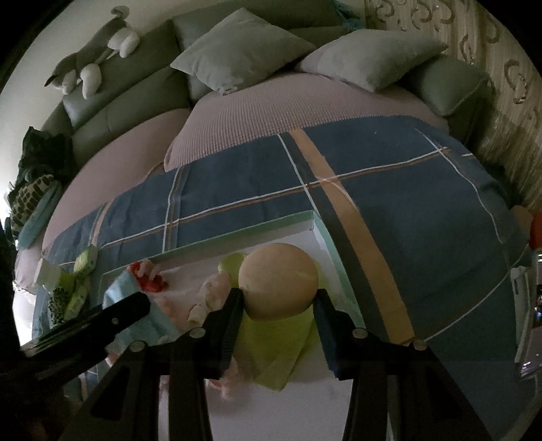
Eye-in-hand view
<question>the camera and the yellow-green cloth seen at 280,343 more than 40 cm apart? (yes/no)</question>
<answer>No.</answer>
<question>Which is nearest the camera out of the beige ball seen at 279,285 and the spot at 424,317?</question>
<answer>The beige ball seen at 279,285.</answer>
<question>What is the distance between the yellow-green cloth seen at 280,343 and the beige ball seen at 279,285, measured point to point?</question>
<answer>Approx. 7.0 cm.</answer>
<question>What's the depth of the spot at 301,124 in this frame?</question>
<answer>Approx. 36.6 cm.</answer>
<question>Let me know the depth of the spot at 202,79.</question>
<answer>Approx. 55.9 cm.</answer>
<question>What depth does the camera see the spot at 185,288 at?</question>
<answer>Approx. 21.2 cm.</answer>
